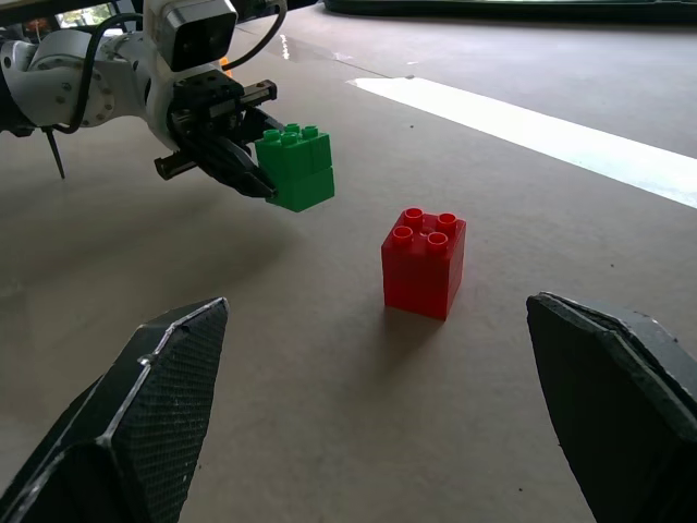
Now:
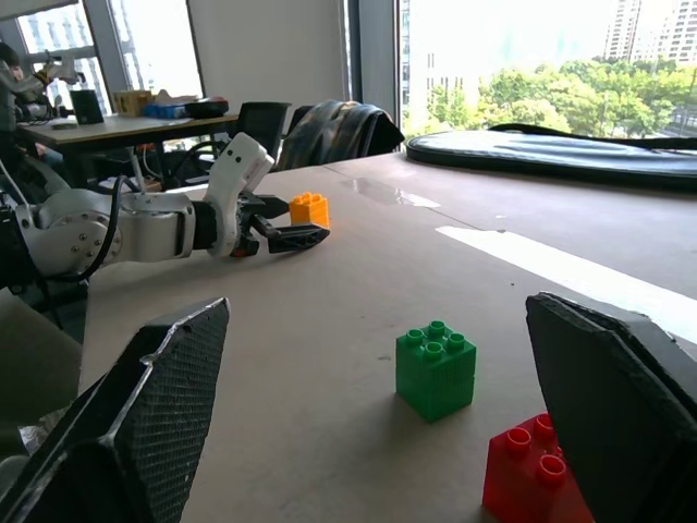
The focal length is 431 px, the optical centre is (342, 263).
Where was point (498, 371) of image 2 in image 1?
[387, 203]
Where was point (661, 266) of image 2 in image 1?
[553, 96]
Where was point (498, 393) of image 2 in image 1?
[384, 222]
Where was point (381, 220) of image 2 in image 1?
[291, 78]
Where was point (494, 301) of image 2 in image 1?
[393, 143]
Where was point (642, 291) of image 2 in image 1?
[530, 120]
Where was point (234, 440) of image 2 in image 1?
[141, 290]
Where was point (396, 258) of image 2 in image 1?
[303, 114]
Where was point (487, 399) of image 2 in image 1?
[374, 227]
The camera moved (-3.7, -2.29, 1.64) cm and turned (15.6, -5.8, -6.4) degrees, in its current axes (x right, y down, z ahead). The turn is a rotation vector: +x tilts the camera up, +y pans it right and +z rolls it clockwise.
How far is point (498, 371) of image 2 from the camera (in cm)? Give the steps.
Same point in image 1: (387, 203)
Lens distortion: small
Without the rotation = (387, 203) rotated by (-15.6, 5.8, 6.4) degrees = (432, 329)
Shift in x = 432 - 498 = -66 px
Pixels from centre = 432 - 342 = 90 px
Depth = (focal length × move right - pixels from centre × move ahead) / shift = (431 × (-3.7) - 90 × 1.64) / (-66) = (-1594.7 - 147.6) / (-66) = -1742.3 / (-66) = 26.4 cm
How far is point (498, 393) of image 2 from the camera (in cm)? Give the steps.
Same point in image 1: (384, 222)
Lens distortion: small
Without the rotation = (384, 222) rotated by (-15.6, 5.8, 6.4) degrees = (427, 348)
Shift in x = 427 - 498 = -71 px
Pixels from centre = 427 - 342 = 85 px
Depth = (focal length × move right - pixels from centre × move ahead) / shift = (431 × (-3.7) - 85 × 1.64) / (-71) = (-1594.7 - 139.4) / (-71) = -1734.1 / (-71) = 24.4 cm
